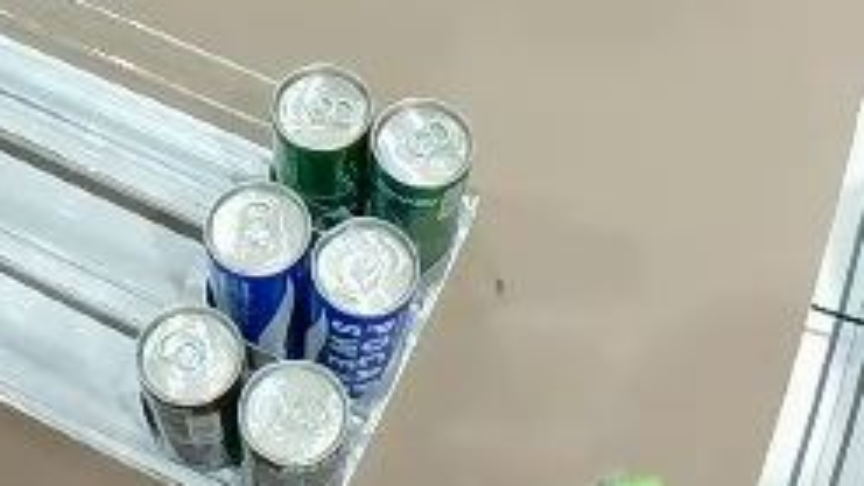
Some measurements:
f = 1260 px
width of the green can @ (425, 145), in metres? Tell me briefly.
Something like 0.047 metres.
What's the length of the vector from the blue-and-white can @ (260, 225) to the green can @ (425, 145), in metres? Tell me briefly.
0.093 metres or so.
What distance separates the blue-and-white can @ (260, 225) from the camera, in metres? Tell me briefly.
Roughly 0.603 metres from the viewpoint.
